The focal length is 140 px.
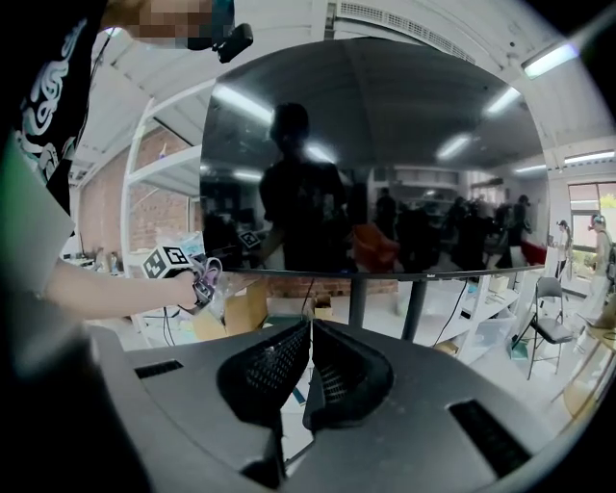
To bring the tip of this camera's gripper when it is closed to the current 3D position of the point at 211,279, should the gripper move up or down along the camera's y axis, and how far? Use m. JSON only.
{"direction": "down", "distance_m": 0.044}

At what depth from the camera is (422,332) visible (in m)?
0.57

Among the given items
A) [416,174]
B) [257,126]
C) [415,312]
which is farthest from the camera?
[415,312]

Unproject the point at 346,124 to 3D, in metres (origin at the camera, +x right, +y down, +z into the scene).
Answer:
(0.078, -0.272, 0.262)

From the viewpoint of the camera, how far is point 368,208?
11.55 inches

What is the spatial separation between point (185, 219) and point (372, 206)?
151.8 centimetres

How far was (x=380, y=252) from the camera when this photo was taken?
306 mm

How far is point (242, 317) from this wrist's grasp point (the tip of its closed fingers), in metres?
0.61

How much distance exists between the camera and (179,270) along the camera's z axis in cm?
24.3

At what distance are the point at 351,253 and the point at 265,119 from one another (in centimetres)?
40.4

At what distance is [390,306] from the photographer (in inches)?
36.50

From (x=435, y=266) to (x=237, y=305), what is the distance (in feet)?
2.27

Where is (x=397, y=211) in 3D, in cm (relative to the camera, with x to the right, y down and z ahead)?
(18.6, -7.6, 28.0)

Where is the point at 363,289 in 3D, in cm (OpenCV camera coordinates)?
(16.7, 13.6, 44.1)

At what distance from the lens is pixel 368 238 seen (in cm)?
30.6

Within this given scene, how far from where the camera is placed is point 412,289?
1.388 ft

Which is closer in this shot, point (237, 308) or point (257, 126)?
point (257, 126)

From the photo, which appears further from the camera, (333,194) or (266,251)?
(266,251)

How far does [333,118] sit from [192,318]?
0.87 meters

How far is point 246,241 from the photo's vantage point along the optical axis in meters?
0.38

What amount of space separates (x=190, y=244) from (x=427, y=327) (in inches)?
47.20

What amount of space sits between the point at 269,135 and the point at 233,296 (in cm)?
57.2

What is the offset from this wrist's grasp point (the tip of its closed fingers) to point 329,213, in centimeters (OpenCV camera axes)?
(4.8, -12.7, 20.8)

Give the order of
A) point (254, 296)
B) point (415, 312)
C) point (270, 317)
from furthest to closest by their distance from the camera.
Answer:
1. point (270, 317)
2. point (254, 296)
3. point (415, 312)

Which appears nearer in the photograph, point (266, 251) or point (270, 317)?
point (266, 251)

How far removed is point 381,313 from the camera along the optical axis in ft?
2.80

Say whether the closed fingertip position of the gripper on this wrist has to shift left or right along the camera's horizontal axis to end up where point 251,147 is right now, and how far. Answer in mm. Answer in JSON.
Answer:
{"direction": "left", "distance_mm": 147}
